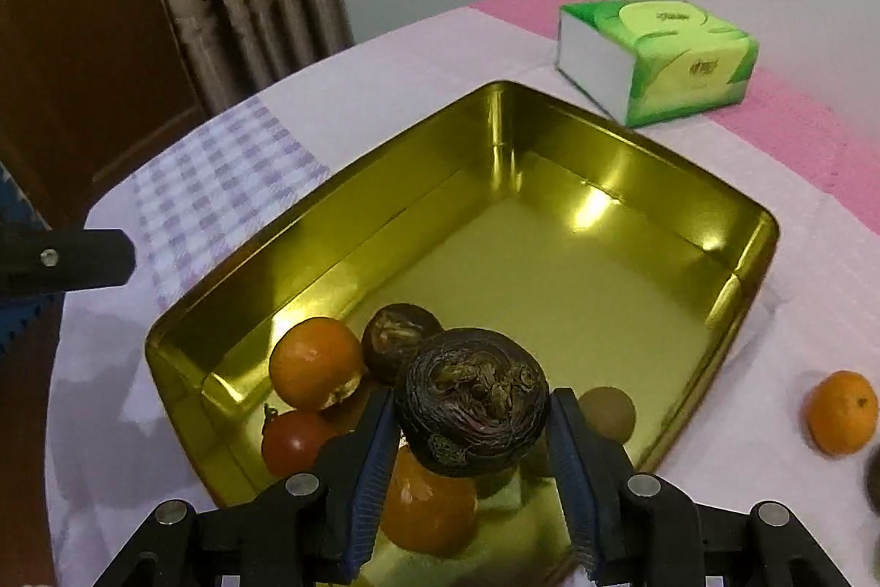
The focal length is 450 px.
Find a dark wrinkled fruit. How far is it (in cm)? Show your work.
Location: (470, 395)
Endpoints: (424, 464), (516, 342)
Size in the image = sqrt((516 - 424)^2 + (464 - 342)^2) = 153 px
True size ≈ 3.9 cm
Depth = focal length * true size / size in the image = 450 * 3.9 / 153 = 11.5 cm
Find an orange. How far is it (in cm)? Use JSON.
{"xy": [315, 362], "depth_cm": 16.0}
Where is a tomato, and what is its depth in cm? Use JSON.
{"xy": [295, 434], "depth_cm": 15.1}
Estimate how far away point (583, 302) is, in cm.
20.8
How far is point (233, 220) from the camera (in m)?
0.26
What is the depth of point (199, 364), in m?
0.19
